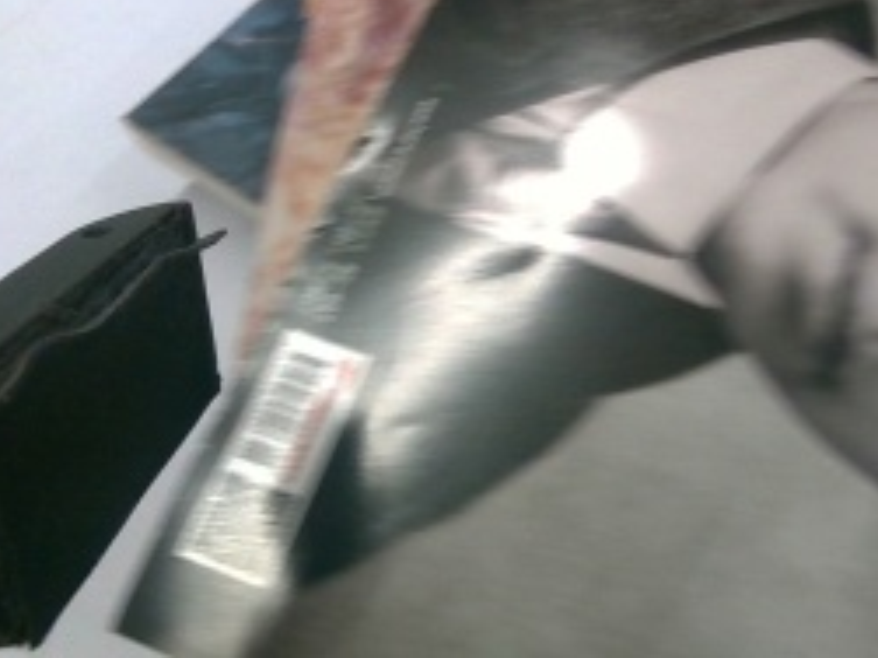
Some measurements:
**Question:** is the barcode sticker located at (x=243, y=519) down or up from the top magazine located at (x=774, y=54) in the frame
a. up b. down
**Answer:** b.

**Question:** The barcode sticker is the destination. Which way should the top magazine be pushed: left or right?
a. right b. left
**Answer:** b.

